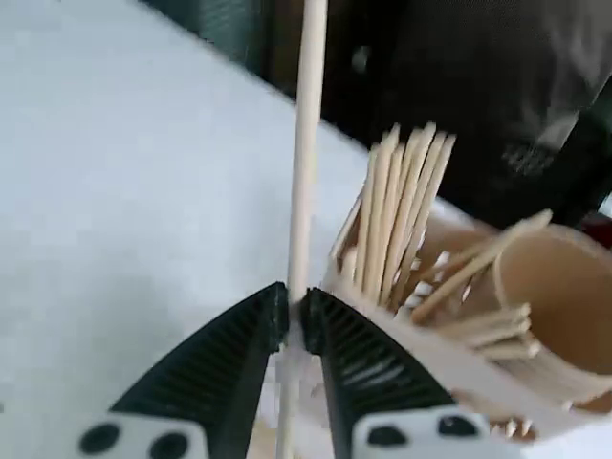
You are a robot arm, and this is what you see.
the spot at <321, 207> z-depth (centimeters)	41.7
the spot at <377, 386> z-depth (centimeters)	9.2
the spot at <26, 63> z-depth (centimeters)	43.6
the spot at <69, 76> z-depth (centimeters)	43.8
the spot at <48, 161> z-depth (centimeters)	37.6
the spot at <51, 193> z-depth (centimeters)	36.0
